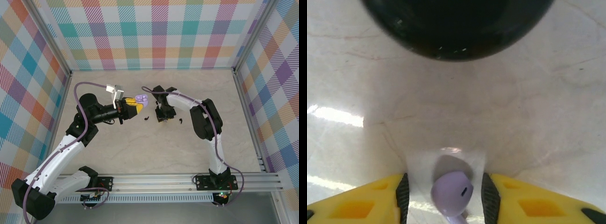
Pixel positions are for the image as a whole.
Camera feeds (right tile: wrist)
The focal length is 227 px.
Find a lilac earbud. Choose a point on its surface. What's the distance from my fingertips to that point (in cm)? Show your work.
Where the fingertips would meet: at (445, 186), depth ≈ 9.3 cm
Lilac earbud: at (453, 192), depth ≈ 8.3 cm
Forward = object depth − fingertip depth = 8.3 − 9.3 = -1.0 cm
Right of the fingertips ≈ 0.3 cm
Down from the fingertips ≈ -0.1 cm
Straight-line distance = √(forward² + right² + down²) = √((-1.0)² + 0.3² + (-0.1)²) = 1.0 cm
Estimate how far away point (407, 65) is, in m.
0.07
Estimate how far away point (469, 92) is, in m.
0.08
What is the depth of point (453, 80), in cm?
7.4
